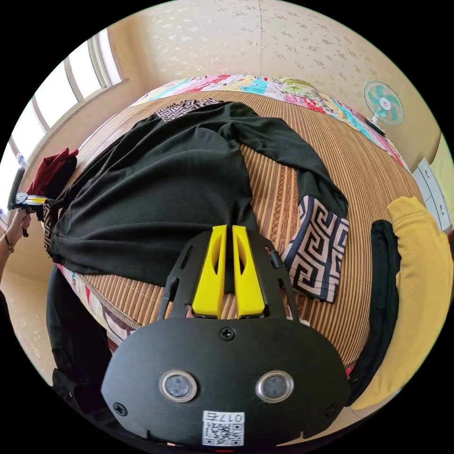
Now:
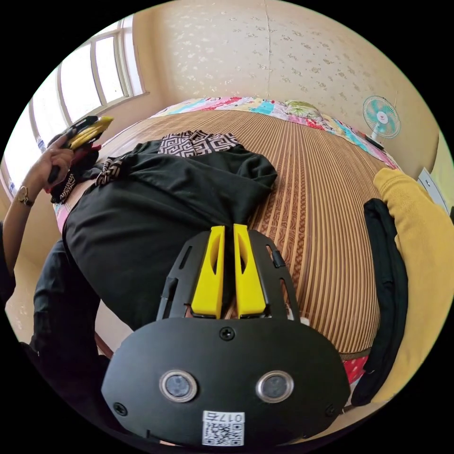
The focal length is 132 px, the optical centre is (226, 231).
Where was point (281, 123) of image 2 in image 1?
[277, 104]
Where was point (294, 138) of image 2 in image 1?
[294, 124]
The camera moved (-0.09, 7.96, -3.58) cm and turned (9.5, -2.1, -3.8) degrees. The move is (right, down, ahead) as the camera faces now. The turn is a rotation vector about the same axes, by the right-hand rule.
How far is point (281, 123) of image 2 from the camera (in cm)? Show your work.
In image 1: (277, 104)
Lens distortion: too large to triangulate
Depth by eye ~ 53.1 cm
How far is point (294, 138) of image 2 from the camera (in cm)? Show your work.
In image 1: (294, 124)
Lens distortion: too large to triangulate
Depth by eye ~ 41.2 cm
